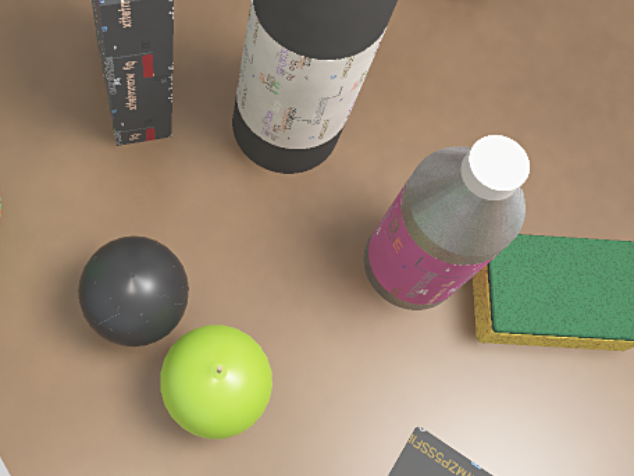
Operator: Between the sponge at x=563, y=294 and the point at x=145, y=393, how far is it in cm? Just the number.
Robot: 26.7
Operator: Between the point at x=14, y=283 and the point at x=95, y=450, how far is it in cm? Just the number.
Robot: 11.8
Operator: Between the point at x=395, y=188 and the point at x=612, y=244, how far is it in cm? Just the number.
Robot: 14.1
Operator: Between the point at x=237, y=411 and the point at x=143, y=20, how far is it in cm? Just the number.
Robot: 22.0
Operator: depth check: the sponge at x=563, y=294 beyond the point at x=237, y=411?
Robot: yes
